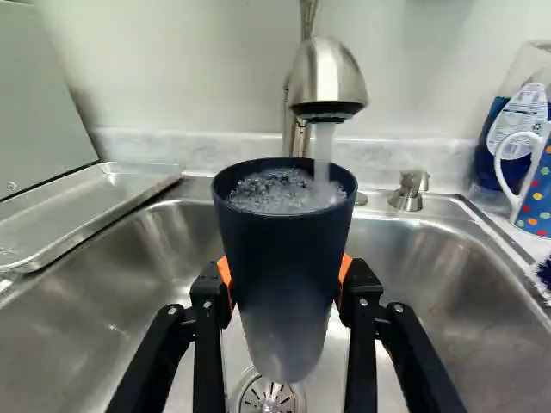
- Please verify whether the lens is less than 14 centimetres from the soap pump at (x=408, y=191).
A. Yes
B. No
- B
- Please verify whether the lens is less than 20 centimetres from the steel sink at (x=430, y=267).
A. Yes
B. No
- B
- Please verify whether the lens is less than 71 centimetres from the blue bottle at (x=516, y=129).
A. No
B. Yes
- B
- Please verify whether the lens is less than 9 centimetres from the faucet at (x=327, y=79).
A. No
B. Yes
- A
- Please verify whether the lens is less than 20 centimetres from the surface at (x=199, y=115).
A. Yes
B. No
- B
